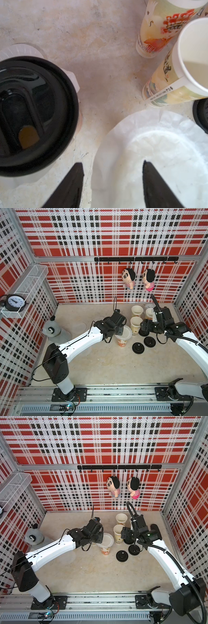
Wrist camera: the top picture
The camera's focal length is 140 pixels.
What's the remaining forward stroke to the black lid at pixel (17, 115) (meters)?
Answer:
The black lid at pixel (17, 115): 0.018 m.
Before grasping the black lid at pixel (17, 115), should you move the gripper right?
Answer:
no
